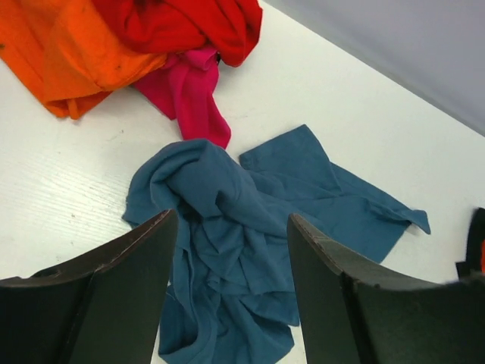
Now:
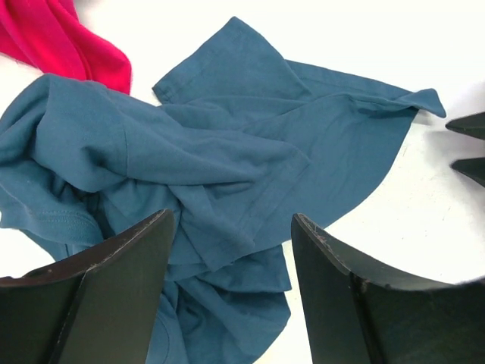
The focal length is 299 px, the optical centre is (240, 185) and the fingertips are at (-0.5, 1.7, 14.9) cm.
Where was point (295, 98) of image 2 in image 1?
[329, 190]
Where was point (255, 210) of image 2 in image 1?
[287, 260]
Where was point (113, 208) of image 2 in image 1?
[202, 230]
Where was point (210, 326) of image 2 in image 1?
[232, 338]
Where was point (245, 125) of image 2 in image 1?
[293, 199]
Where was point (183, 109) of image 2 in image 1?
[258, 176]
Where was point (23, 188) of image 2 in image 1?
[164, 201]
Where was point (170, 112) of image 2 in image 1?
[253, 178]
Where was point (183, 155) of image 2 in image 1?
[263, 211]
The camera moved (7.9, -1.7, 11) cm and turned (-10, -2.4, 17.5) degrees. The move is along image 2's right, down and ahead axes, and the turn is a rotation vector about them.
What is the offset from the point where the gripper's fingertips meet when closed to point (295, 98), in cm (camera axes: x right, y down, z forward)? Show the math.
Match in image 1: (329, 190)
Lens distortion: small
Without the rotation = (329, 190) rotated by (10, 2.4, -17.5) degrees = (334, 108)
Shift in x = 334 - 295 = 39 px
Pixels from centre = 334 - 240 = 94 px
Depth = (focal length × move right - pixels from centre × move ahead) / shift = (299 × 7.9 - 94 × 11) / 39 = (2362.1 - 1034) / 39 = 1328.1 / 39 = 34.1 cm
Right of the camera = (x - centre x) × depth / focal length = (295 - 240) × 34.1 / 299 = 6.3 cm
Down from the camera = (y - centre y) × depth / focal length = (98 - 185) × 34.1 / 299 = -9.9 cm
Offset = (right, down, depth) - fingertips = (6.3, -9.9, 34.1) - (-0.5, 1.7, 14.9) = (6.8, -11.6, 19.2) cm
Would the fingertips close on that exact spot? no
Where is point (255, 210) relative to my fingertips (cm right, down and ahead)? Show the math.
Match in image 1: (287, 260)
Lens distortion: small
Without the rotation = (287, 260) rotated by (10, 2.4, -17.5) degrees = (311, 188)
Shift in x = 311 - 255 = 56 px
Pixels from centre = 311 - 240 = 71 px
Depth = (focal length × move right - pixels from centre × move ahead) / shift = (299 × 7.9 - 71 × 11) / 56 = (2362.1 - 781) / 56 = 1581.1 / 56 = 28.2 cm
Right of the camera = (x - centre x) × depth / focal length = (255 - 240) × 28.2 / 299 = 1.4 cm
Down from the camera = (y - centre y) × depth / focal length = (210 - 185) × 28.2 / 299 = 2.4 cm
Offset = (right, down, depth) - fingertips = (1.4, 2.4, 28.2) - (-0.5, 1.7, 14.9) = (1.9, 0.7, 13.3) cm
Would the fingertips close on that exact spot? no
